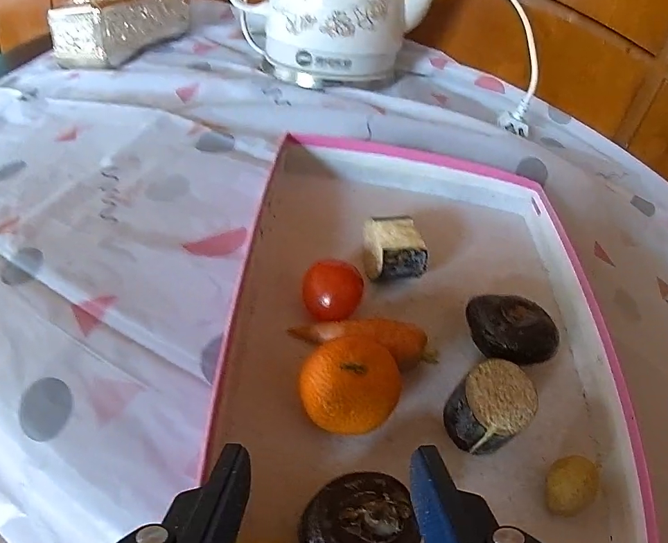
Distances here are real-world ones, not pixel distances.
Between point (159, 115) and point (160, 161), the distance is 7 centimeters.
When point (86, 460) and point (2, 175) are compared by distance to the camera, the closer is point (86, 460).
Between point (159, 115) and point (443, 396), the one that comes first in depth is point (443, 396).
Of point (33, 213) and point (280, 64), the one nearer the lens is point (33, 213).
